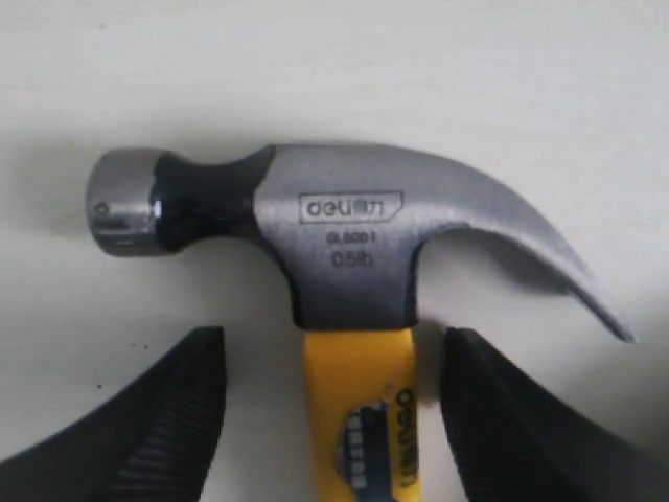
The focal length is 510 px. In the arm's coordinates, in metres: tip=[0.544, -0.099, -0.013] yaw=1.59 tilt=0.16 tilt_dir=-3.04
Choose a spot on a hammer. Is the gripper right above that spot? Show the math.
Hammer: at (345, 214)
Going straight down, the gripper lands at: (339, 364)
Offset right in the image ≈ 0.001 m
Offset up in the image ≈ 0.039 m
Image right, in the arm's axes = (cos(yaw), sin(yaw)) = (cos(1.59), sin(1.59)) = (-0.019, 1.000)
Image up, in the arm's axes = (-sin(yaw), cos(yaw)) = (-1.000, -0.019)
Move = offset right × image right + offset up × image up = 0.001 × (-0.019, 1.000) + 0.039 × (-1.000, -0.019) = (-0.039, 0.000) m
Target = tip + move = (0.544, -0.099) + (-0.039, 0.000) = (0.505, -0.099) m
Distance to move = √((-0.039)² + 0.000²) = 0.039 m
Lined up (within 0.02 m)? 0.039 ≥ 0.02, so no
